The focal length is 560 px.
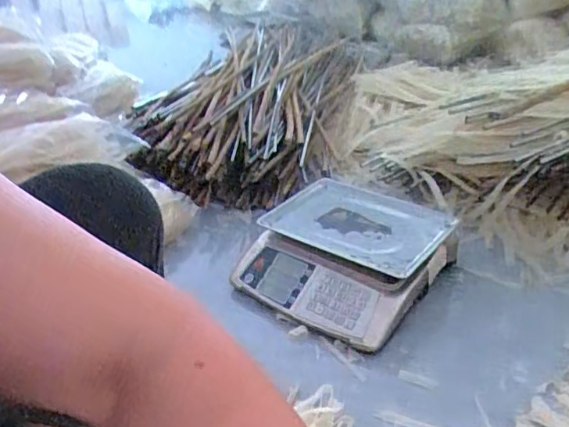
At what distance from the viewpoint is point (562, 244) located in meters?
1.143

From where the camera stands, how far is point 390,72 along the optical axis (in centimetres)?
185.4

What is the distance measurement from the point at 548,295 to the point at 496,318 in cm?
12.0

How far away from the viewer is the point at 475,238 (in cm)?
126.0

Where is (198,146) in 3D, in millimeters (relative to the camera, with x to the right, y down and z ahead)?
(-221, -172, 1450)

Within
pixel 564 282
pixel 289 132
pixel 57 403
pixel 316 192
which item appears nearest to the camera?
pixel 57 403

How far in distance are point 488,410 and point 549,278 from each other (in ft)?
1.294

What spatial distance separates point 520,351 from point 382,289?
0.255m

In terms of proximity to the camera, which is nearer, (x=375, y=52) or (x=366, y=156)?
(x=366, y=156)

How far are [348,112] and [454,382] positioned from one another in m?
1.153

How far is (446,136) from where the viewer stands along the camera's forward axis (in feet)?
4.257

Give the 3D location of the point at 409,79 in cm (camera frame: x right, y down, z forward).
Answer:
(41.1, -44.2, 185.6)

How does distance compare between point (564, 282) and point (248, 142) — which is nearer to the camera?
point (564, 282)

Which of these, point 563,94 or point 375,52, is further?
point 375,52

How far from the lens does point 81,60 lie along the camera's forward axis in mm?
1757

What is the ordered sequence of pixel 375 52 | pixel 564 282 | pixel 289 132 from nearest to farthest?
1. pixel 564 282
2. pixel 289 132
3. pixel 375 52

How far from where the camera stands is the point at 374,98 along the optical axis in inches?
77.91

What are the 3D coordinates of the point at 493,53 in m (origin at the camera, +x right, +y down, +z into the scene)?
(0.743, -0.568, 1.997)

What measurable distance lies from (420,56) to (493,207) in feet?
3.815

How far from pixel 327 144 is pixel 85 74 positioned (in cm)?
76.2

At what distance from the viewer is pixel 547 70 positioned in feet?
4.548

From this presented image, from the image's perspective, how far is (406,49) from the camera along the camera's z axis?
2.347 m

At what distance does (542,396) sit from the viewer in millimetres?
862
